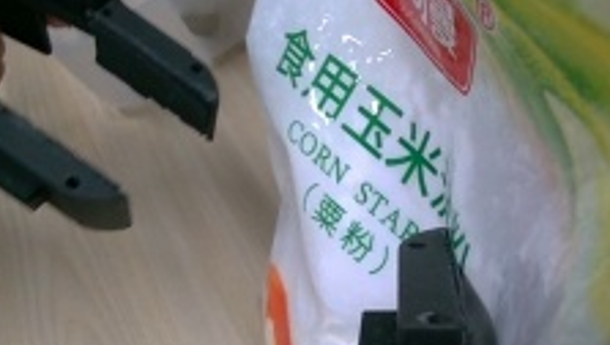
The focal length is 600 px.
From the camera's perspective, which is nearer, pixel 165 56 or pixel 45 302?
pixel 165 56

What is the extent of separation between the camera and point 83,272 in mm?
281

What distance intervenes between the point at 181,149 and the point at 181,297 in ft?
0.29

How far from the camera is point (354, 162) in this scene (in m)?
0.13

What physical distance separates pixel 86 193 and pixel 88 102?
0.750 ft

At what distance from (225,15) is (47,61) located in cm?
14.8

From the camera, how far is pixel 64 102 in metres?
0.38

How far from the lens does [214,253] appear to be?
0.26 meters

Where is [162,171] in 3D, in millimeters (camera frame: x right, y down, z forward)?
(-67, 0, 306)

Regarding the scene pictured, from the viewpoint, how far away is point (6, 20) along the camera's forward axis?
0.23m

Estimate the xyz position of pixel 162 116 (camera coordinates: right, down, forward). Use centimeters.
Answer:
(-7.3, -2.8, 33.3)

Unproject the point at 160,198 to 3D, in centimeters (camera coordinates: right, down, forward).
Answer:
(-6.6, 1.3, 29.4)

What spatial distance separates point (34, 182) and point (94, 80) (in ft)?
0.57

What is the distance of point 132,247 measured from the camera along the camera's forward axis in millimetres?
280

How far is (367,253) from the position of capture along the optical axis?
122 mm

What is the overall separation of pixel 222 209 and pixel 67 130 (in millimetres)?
130

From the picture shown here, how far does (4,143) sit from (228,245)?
0.385 ft

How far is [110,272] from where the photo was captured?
0.902 feet

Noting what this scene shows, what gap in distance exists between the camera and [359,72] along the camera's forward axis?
0.13 meters
